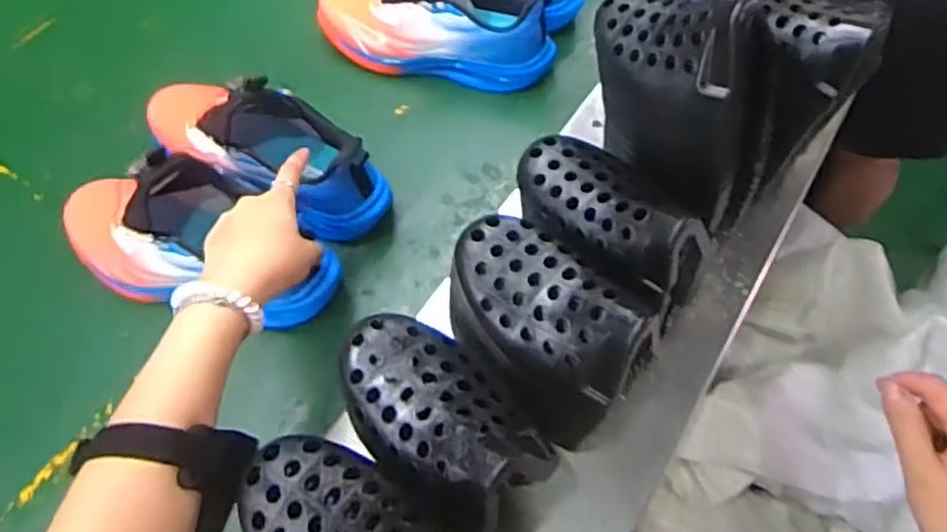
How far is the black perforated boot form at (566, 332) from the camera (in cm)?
46.1
